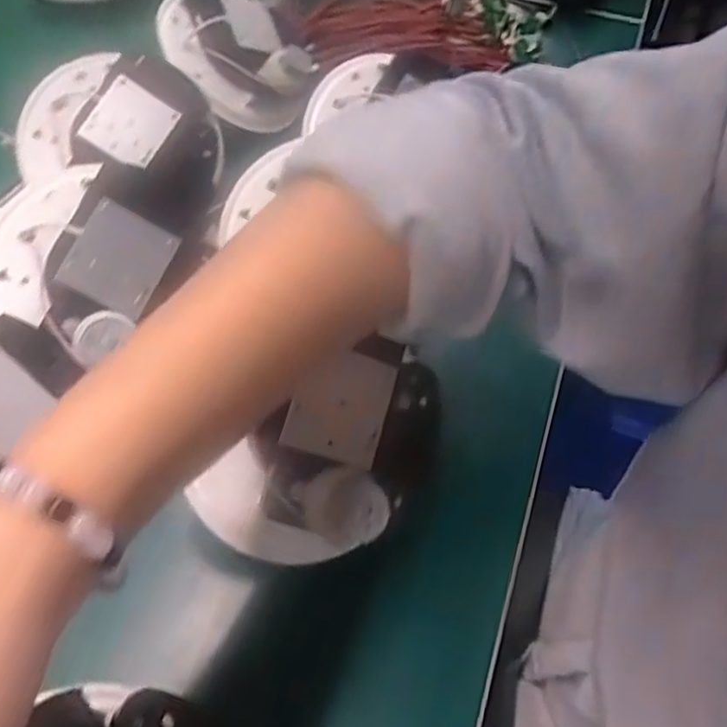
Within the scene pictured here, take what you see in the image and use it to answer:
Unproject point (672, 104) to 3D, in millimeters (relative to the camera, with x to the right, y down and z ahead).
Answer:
(94, -80, 197)

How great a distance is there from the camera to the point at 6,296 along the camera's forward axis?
327 mm

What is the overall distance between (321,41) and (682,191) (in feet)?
1.457

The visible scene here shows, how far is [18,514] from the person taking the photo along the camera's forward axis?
0.131m

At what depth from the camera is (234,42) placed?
1.469ft

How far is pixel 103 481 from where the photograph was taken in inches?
5.88

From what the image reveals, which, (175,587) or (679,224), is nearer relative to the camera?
(679,224)

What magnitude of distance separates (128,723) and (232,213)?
0.249m

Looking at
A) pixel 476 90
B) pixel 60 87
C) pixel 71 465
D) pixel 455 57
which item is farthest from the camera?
pixel 455 57

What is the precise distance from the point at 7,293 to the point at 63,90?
158 mm

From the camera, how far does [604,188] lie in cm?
20.9

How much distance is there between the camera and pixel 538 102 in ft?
0.715

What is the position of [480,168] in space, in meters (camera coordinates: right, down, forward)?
(0.039, -0.065, 0.215)

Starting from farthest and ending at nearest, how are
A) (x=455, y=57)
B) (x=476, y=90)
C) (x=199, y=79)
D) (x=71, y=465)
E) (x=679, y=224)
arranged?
(x=455, y=57) > (x=199, y=79) > (x=476, y=90) > (x=679, y=224) > (x=71, y=465)

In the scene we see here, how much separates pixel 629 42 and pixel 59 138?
1.892 feet

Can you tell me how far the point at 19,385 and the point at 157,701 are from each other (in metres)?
0.142

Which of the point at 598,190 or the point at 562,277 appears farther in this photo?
the point at 562,277

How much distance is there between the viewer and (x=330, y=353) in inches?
7.83

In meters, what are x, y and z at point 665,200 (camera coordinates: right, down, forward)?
(0.092, -0.051, 0.201)

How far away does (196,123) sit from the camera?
0.408 metres

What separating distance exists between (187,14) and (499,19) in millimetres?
271

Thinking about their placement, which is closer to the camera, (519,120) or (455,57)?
(519,120)

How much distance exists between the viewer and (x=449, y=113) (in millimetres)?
218
